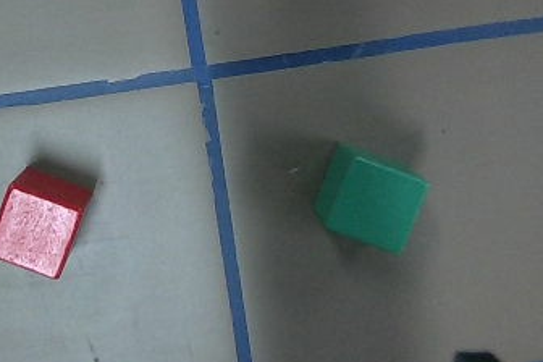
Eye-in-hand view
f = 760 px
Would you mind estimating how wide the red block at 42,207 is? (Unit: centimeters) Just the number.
4.8
